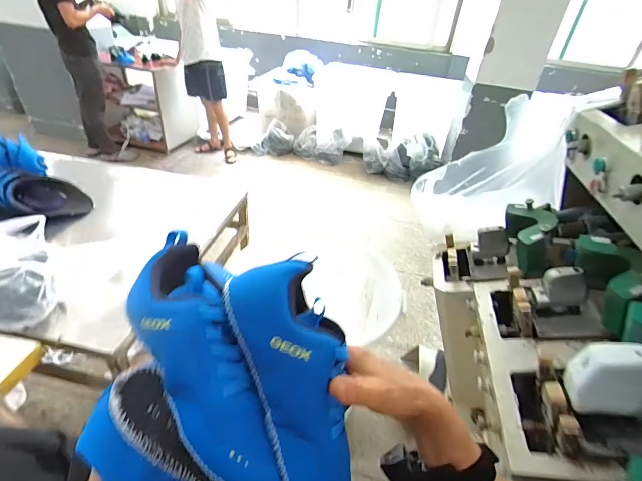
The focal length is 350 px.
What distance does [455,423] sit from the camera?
0.328 m

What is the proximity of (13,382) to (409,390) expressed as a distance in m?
0.815

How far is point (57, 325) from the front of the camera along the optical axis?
85.4cm

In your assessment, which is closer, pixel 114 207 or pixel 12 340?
pixel 12 340

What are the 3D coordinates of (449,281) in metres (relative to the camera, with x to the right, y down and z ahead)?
(0.427, 0.138, 1.172)

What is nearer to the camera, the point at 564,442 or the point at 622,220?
the point at 564,442

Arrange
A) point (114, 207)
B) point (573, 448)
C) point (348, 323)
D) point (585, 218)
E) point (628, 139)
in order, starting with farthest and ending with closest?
point (114, 207)
point (348, 323)
point (585, 218)
point (628, 139)
point (573, 448)

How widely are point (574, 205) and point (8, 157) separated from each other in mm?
1963

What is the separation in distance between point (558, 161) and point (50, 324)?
143.9 centimetres

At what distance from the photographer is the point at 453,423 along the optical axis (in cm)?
32.8

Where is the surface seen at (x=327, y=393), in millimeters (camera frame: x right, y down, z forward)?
(5, 122, 281)

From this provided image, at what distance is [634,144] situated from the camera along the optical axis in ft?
2.559

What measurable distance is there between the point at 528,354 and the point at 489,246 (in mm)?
431

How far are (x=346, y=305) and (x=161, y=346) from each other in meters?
1.327

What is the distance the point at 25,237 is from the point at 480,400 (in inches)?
57.78

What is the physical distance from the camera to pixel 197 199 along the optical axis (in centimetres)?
253.4

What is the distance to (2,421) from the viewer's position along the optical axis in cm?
65.7

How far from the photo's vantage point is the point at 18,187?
43.89 inches

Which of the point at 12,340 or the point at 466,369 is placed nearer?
the point at 12,340

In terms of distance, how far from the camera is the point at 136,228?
2383 mm

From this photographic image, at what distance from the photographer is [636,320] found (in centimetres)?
67.0

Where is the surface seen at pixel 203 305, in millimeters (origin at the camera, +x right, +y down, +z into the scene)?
(-96, 53, 286)

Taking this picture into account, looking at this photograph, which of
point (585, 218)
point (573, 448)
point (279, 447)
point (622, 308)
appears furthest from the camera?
point (585, 218)
